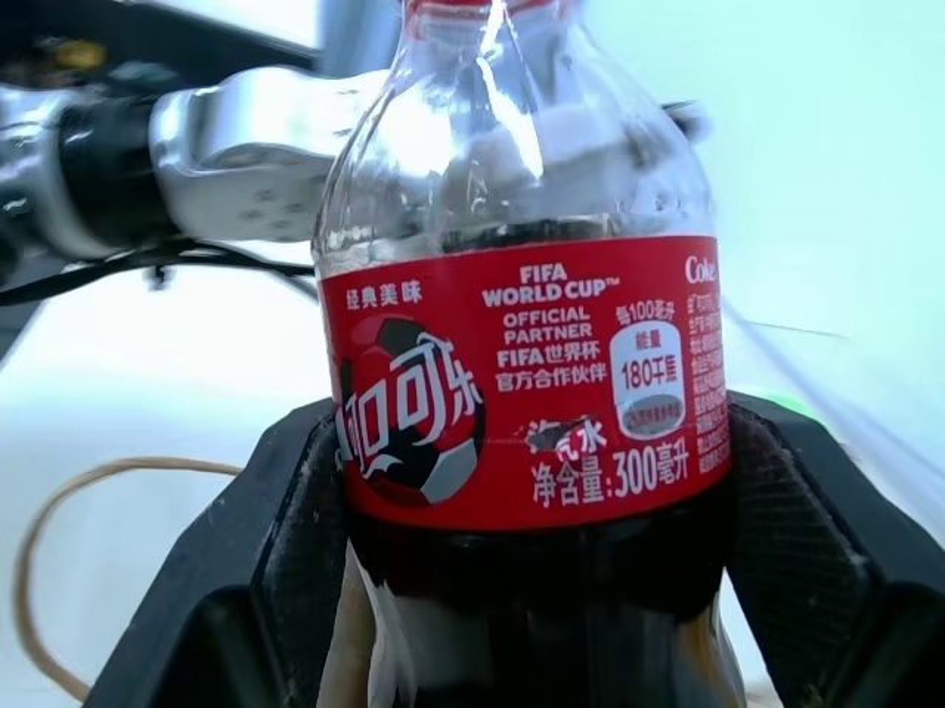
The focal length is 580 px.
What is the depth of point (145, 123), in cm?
22.3
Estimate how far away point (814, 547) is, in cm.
6.3
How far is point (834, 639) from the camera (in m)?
0.06
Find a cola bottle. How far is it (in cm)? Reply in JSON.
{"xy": [517, 261], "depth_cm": 6.4}
